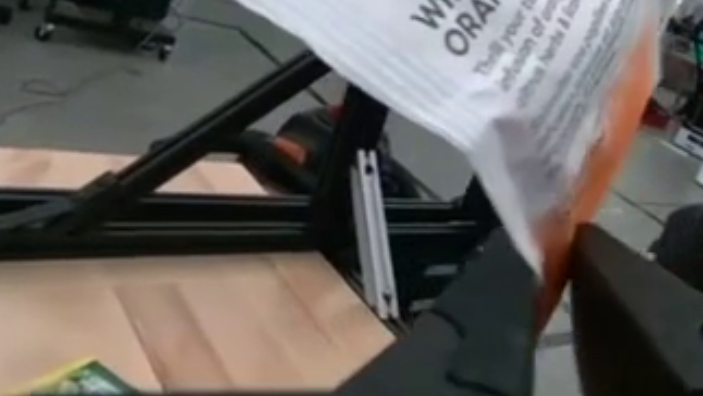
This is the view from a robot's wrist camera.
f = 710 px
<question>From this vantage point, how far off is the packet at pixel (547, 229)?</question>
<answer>It's 0.09 metres away.</answer>
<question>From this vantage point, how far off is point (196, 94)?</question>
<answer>It's 3.53 metres away.</answer>
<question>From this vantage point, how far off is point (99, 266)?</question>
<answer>It's 0.57 metres away.</answer>
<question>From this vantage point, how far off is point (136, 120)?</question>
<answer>It's 3.04 metres away.</answer>
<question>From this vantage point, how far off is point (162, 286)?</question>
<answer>It's 0.57 metres away.</answer>
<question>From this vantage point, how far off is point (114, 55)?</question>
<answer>It's 3.68 metres away.</answer>
